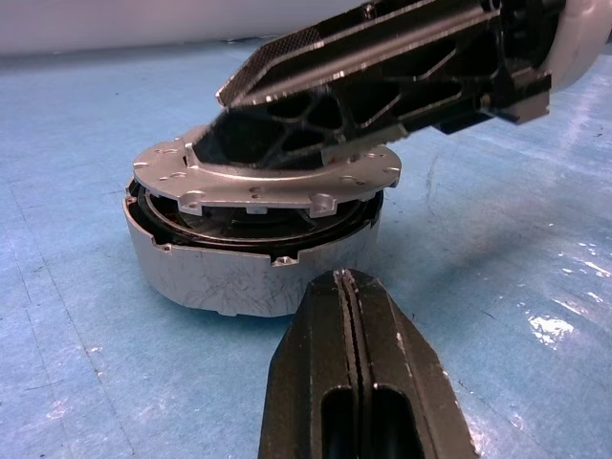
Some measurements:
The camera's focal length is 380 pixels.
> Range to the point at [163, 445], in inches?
3.9 inches
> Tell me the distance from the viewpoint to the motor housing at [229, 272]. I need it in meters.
0.105 meters
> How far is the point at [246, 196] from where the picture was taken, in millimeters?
99 millimeters
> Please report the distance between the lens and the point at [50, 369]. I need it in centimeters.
11.6 centimeters
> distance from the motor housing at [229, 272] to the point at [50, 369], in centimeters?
6.8 centimeters
